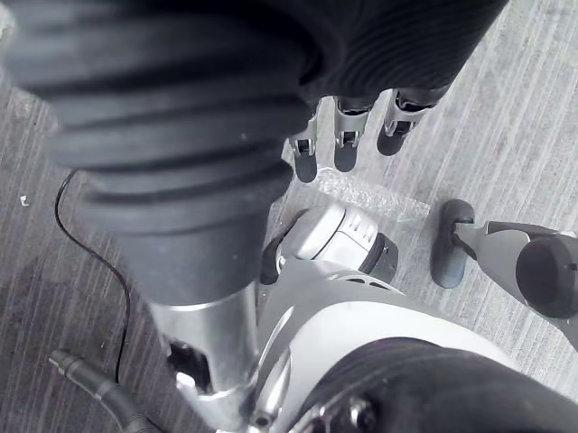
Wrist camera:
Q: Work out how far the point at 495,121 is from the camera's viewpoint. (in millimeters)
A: 616 millimetres
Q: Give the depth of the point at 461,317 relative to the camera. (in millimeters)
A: 672 millimetres
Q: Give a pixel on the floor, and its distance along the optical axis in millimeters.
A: 532,109, 619 millimetres
